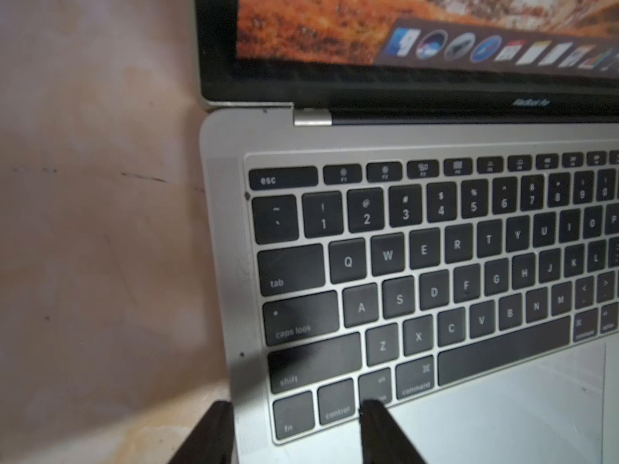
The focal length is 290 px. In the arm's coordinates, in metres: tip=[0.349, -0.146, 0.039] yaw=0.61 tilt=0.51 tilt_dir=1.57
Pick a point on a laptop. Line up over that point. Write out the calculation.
Laptop: at (449, 155)
Going straight down, the gripper lands at: (275, 383)
Offset right in the image ≈ 0.078 m
Offset up in the image ≈ 0.088 m
Image right, in the arm's axes = (cos(yaw), sin(yaw)) = (cos(0.61), sin(0.61)) = (0.820, 0.573)
Image up, in the arm's axes = (-sin(yaw), cos(yaw)) = (-0.573, 0.820)
Move = offset right × image right + offset up × image up = 0.078 × (0.820, 0.573) + 0.088 × (-0.573, 0.820) = (0.014, 0.117) m
Goal = tip + move = (0.349, -0.146) + (0.014, 0.117) = (0.363, -0.029) m
Length of the move = √(0.014² + 0.117²) = 0.118 m
Lined up before moving (within 0.02 m)? 0.118 ≥ 0.02, so no
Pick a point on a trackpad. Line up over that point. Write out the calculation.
Trackpad: at (506, 436)
Going straight down, the gripper lands at: (275, 383)
Offset right in the image ≈ 0.130 m
Offset up in the image ≈ -0.047 m
Image right, in the arm's axes = (cos(yaw), sin(yaw)) = (cos(0.61), sin(0.61)) = (0.820, 0.573)
Image up, in the arm's axes = (-sin(yaw), cos(yaw)) = (-0.573, 0.820)
Move = offset right × image right + offset up × image up = 0.130 × (0.820, 0.573) + (-0.047) × (-0.573, 0.820) = (0.134, 0.036) m
Goal = tip + move = (0.349, -0.146) + (0.134, 0.036) = (0.483, -0.110) m
Length of the move = √(0.134² + 0.036²) = 0.139 m
Lined up before moving (within 0.02 m)? 0.139 ≥ 0.02, so no
